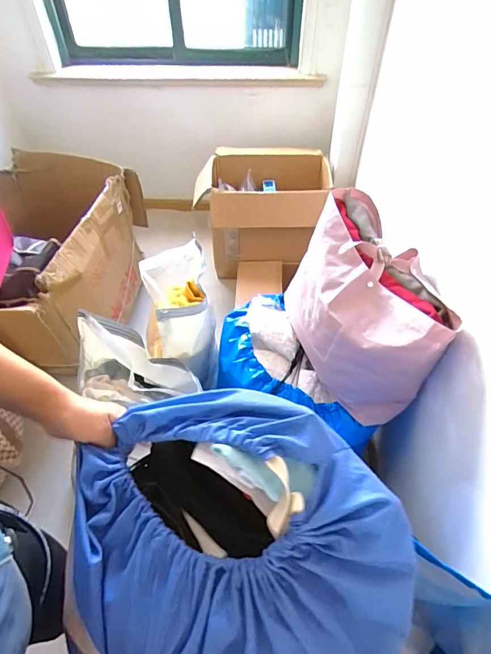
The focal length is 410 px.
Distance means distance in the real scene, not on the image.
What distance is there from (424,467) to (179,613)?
2.552 feet

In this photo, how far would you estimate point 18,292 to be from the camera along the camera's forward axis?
1335mm

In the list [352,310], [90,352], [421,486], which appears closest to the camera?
[352,310]

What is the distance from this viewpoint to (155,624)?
0.374m

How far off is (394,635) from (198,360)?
0.820m

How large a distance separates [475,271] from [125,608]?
6.450 ft

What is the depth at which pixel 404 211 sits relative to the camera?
184.0 cm

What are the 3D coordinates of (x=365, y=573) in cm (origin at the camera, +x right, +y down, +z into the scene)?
(10.6, 21.9, 36.0)

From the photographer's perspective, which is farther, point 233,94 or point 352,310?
point 233,94

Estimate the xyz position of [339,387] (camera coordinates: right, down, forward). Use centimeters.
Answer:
(22.7, 14.6, 98.4)

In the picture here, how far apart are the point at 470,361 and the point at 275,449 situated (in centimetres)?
56.8

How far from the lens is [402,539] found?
1.160 ft

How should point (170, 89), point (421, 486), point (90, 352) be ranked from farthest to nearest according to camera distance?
point (170, 89) → point (90, 352) → point (421, 486)

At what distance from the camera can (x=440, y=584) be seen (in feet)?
1.954

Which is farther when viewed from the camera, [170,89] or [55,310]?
[170,89]

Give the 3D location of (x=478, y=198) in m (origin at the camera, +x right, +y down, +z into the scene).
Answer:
(0.998, -0.551, 1.743)

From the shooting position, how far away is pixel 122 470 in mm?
445

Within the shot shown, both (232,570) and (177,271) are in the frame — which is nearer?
(232,570)

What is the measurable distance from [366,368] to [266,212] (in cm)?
100.1

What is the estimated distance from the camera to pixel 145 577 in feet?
1.295

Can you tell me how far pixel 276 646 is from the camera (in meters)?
0.335

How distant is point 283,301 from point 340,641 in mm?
946

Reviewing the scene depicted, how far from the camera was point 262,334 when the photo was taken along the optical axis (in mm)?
1061
